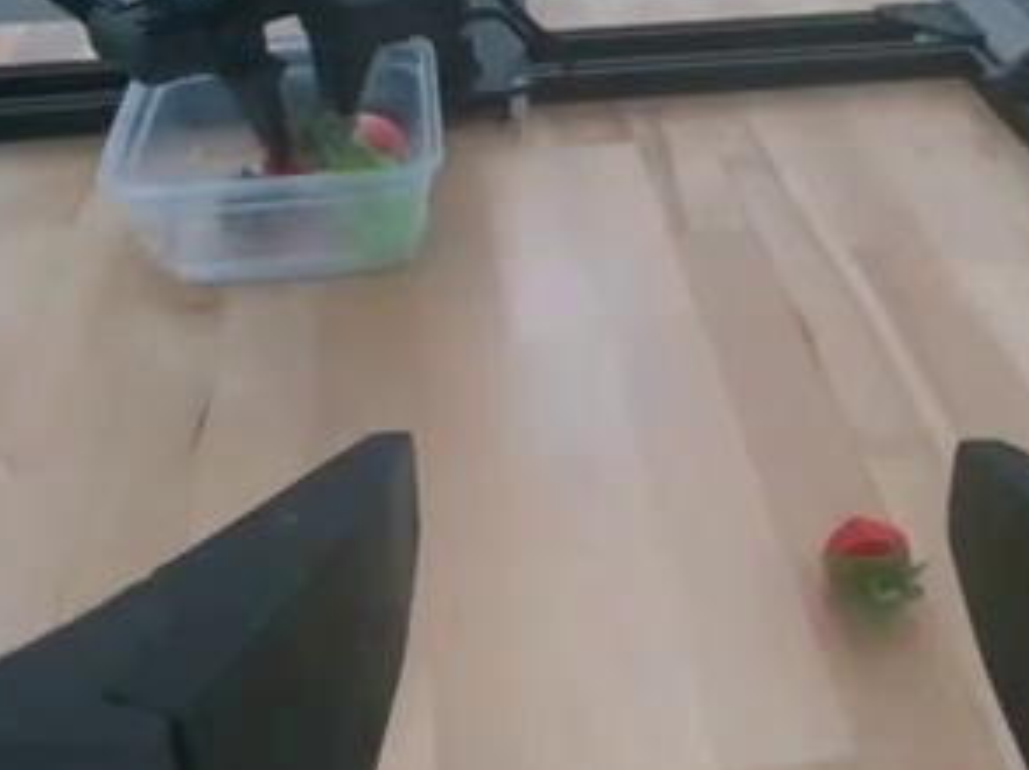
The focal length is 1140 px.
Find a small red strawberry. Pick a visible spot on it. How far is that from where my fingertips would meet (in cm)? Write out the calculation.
Where the fingertips would meet: pixel (685, 515), depth ~ 10.9 cm
Small red strawberry: pixel (869, 551), depth ~ 42.7 cm
Ahead = object depth - fingertip depth = 42.7 - 10.9 = 31.8 cm
Right of the fingertips ~ 10.0 cm
Down from the fingertips ~ 6.8 cm
Total distance = sqrt(ahead**2 + right**2 + down**2) = sqrt(31.8**2 + 10.0**2 + 6.8**2) = 34.0 cm
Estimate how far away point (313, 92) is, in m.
0.597
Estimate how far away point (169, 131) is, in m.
0.663
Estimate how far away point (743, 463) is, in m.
0.496
